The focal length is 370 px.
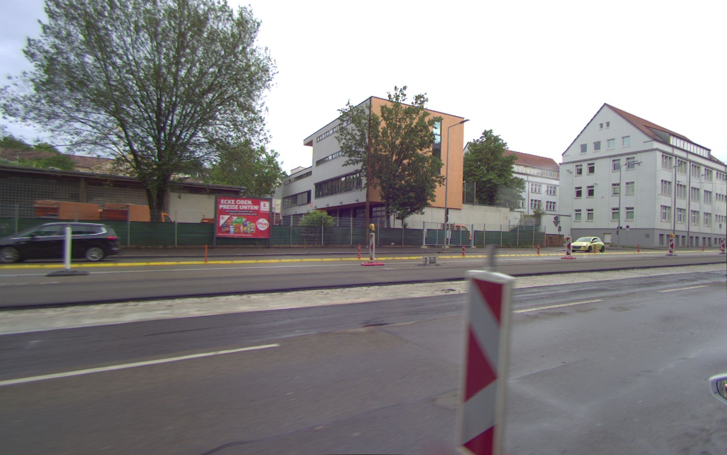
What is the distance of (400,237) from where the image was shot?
3246 centimetres

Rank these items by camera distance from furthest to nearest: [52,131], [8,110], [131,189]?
1. [131,189]
2. [52,131]
3. [8,110]

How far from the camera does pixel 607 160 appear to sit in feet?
199

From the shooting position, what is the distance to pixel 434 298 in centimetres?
839

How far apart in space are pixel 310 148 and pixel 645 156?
163 ft

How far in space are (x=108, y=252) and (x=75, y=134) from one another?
9.38 metres

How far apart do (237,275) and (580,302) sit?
8385 mm

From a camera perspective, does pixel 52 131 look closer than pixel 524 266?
No

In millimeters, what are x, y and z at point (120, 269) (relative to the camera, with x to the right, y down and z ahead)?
(-7652, 1168, 11610)

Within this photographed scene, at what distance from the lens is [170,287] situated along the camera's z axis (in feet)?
27.5

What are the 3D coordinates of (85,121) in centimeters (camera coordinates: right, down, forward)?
(-1612, -603, 2143)

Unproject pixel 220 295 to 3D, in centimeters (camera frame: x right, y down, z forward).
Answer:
(-311, 135, 799)

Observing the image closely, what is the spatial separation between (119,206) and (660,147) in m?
69.6

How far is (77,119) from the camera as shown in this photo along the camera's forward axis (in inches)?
758

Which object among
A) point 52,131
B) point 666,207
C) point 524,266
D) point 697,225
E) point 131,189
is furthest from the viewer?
point 697,225

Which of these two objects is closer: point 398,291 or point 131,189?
point 398,291

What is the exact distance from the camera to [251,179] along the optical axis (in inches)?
2693

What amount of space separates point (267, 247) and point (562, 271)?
17.6 metres

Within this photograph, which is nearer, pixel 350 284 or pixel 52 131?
pixel 350 284

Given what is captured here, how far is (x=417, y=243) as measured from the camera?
33041 millimetres

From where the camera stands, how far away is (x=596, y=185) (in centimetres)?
6184

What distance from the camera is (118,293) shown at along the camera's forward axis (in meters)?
7.59

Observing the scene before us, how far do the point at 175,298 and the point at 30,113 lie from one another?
60.8 ft
